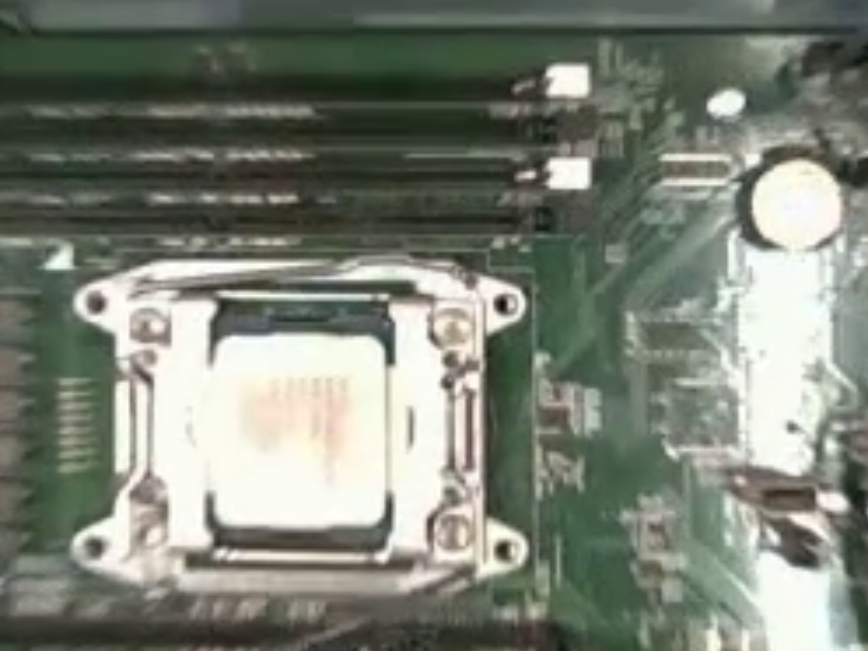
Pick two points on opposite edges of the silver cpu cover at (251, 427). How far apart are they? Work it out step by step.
True size ~ 8.3 cm
Opposite edges: (117, 427), (484, 427)
Size in the image = 484 - 117 = 367 px
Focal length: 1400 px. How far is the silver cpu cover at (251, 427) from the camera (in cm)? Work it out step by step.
Depth = focal length * true size / size in the image = 1400 * 8.3 / 367 = 31.7 cm
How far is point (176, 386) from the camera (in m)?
0.315
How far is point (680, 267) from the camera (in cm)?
32.1
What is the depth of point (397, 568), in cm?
31.5
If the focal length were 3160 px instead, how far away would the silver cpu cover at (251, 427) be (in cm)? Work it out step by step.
Depth = focal length * true size / size in the image = 3160 * 8.3 / 367 = 71.5 cm
